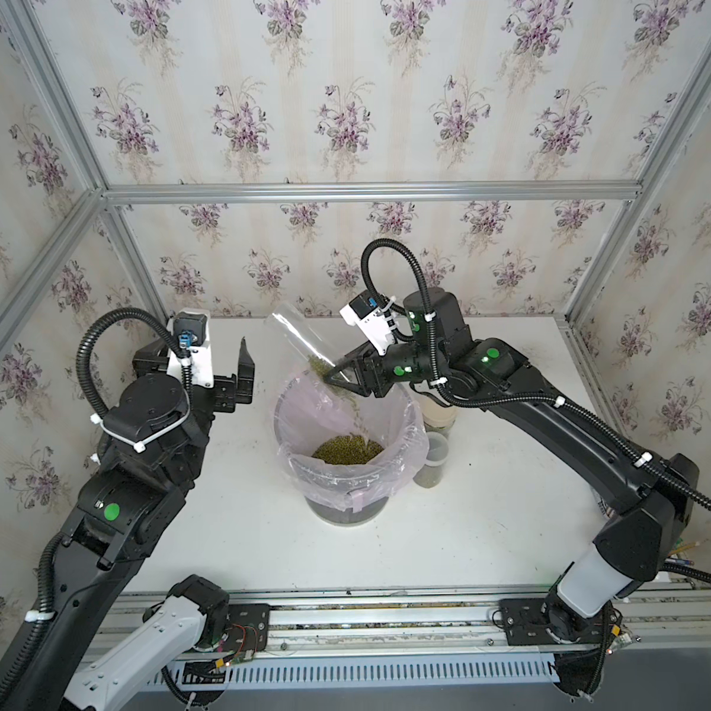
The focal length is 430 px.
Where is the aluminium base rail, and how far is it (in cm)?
(441, 639), 74.0 cm
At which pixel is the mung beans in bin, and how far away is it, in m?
(351, 449), 0.930 m
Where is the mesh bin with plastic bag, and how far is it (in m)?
(311, 410), 0.828 m
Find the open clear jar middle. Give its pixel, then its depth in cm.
(438, 444), 87.8 cm
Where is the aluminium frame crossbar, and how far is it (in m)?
(524, 189), 0.971 m
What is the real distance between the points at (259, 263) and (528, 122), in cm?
70.1
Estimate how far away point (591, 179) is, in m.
0.982
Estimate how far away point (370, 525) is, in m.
0.857
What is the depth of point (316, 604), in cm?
78.1
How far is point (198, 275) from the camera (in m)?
1.156
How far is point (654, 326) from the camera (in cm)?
99.2
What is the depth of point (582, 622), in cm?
63.9
